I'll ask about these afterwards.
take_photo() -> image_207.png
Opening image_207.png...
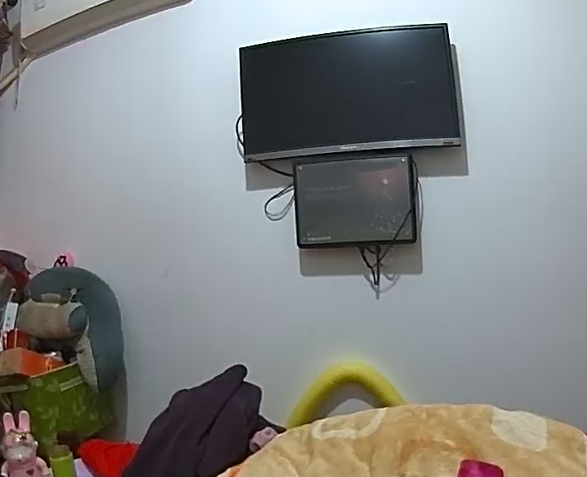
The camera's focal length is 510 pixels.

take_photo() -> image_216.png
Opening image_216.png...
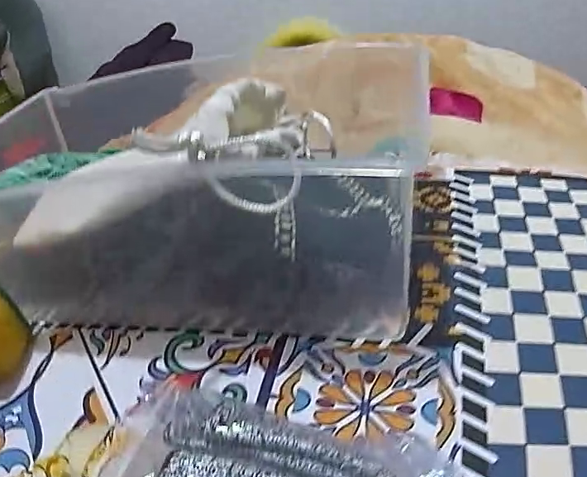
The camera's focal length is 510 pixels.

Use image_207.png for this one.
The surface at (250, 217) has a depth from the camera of one hundred eighty-three centimetres.
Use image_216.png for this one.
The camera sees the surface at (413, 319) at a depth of nineteen centimetres.
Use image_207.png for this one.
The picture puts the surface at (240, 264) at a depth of one hundred eighty-three centimetres.
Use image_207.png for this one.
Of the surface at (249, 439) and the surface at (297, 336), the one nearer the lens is the surface at (249, 439).
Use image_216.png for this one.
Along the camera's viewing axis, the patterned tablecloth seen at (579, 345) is seventeen centimetres out.
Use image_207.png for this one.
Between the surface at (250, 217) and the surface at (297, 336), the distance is forty-five centimetres.
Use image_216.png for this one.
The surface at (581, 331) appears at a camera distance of seventeen centimetres.
